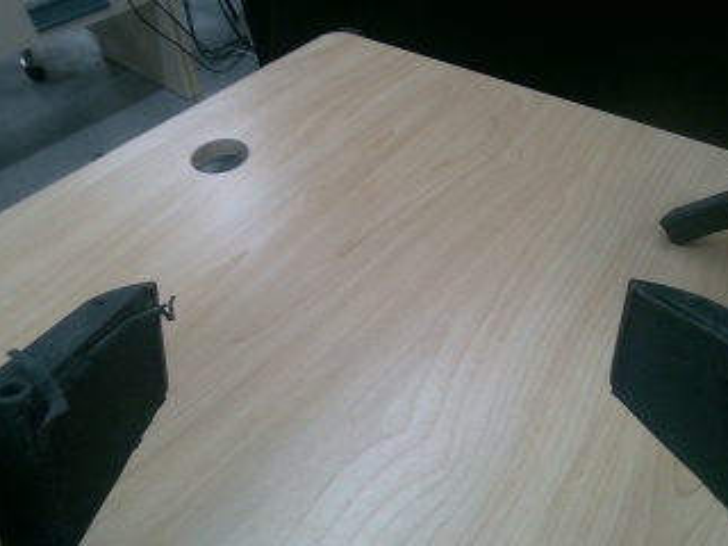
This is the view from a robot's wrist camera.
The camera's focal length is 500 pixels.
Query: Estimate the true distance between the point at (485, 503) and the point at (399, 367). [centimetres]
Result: 8.0 centimetres
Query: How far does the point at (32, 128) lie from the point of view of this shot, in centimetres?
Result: 156.4 centimetres
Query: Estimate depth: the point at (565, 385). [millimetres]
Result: 271 millimetres
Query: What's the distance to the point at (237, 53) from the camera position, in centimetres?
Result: 185.3 centimetres
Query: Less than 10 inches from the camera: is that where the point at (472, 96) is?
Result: No
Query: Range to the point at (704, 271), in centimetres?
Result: 32.4 centimetres
